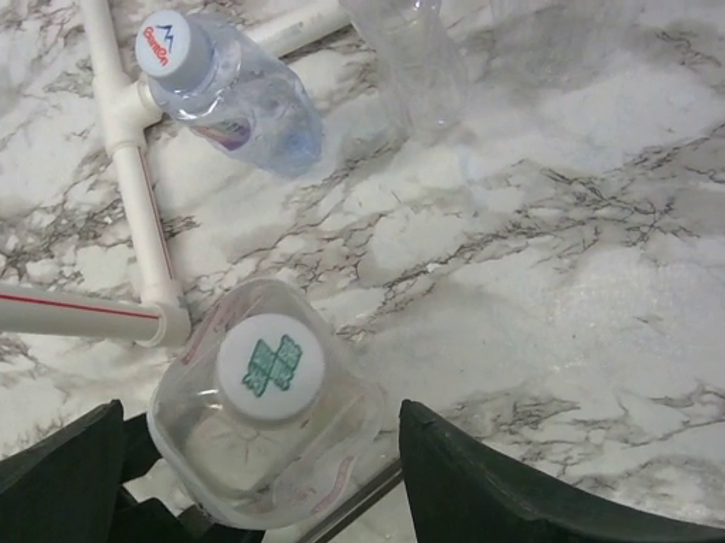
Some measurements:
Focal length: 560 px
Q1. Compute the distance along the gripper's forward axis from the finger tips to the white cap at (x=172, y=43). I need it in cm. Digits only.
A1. 19.1

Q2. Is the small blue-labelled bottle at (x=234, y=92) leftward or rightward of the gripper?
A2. left

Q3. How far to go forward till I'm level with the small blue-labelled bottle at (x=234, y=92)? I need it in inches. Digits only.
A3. 7.9

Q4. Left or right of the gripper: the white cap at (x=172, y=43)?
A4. left

